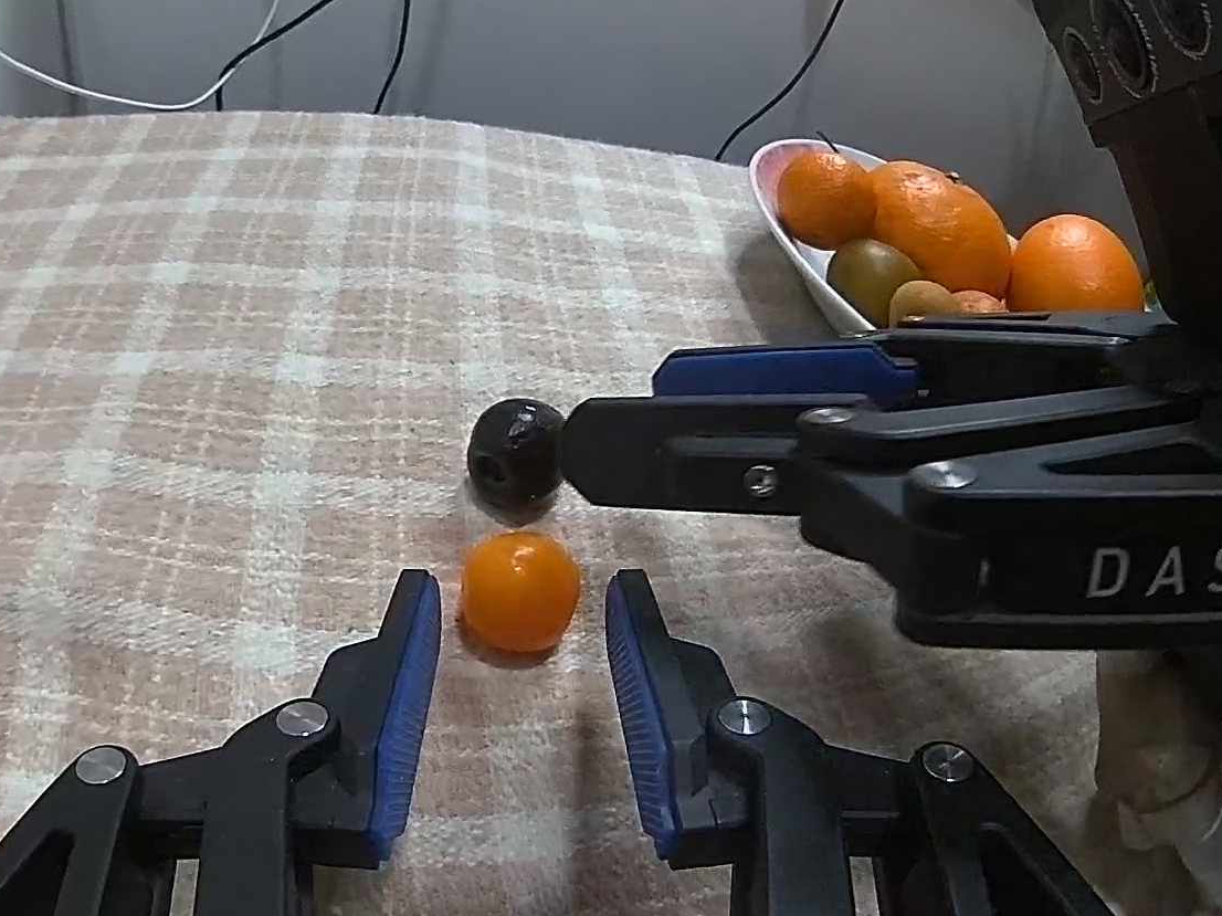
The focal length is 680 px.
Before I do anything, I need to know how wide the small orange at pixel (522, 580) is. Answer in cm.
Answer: roughly 2.3 cm
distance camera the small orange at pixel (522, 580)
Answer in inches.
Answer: roughly 4.8 in
